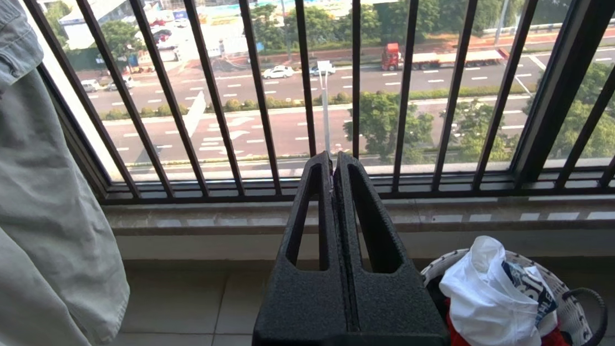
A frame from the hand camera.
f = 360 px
Along the camera's viewing axis, the laundry basket at <572, 313> is 27.9 inches out.
The depth of the point at <240, 339> is 38.7 inches.
In this image, the depth of the point at <114, 120> is roughly 37.4 inches.
distance from the point at <341, 13> to the laundry basket at <572, 313> is roughly 30.1 inches
